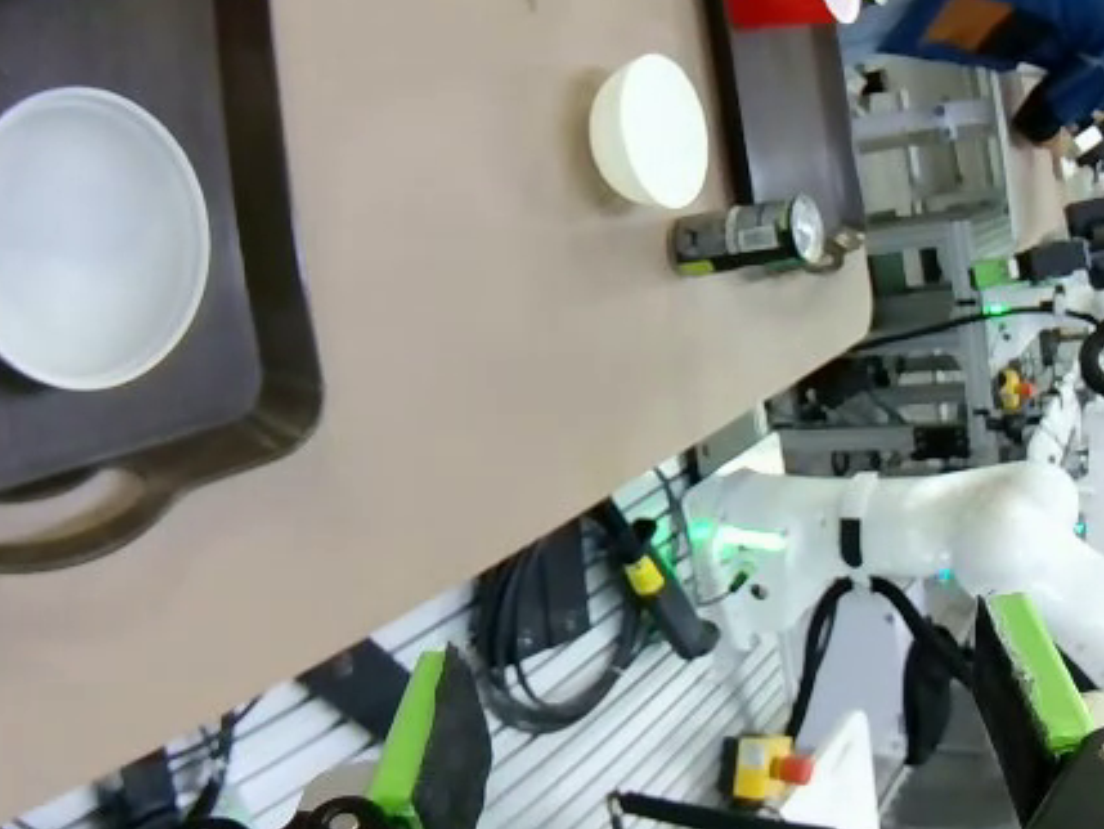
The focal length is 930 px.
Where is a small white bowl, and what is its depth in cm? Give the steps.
Pixel: (649, 140)
Opposite edges: (641, 58), (655, 204)
Apparent size = sqrt((655 - 641)^2 + (204 - 58)^2) = 147 px
Real size: about 10.5 cm
Depth = focal length * real size / apparent size = 930 * 10.5 / 147 = 66.4 cm
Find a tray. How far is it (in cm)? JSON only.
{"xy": [158, 14], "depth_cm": 37.8}
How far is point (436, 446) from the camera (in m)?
0.52
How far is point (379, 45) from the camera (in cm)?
50.6
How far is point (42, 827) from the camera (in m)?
0.36
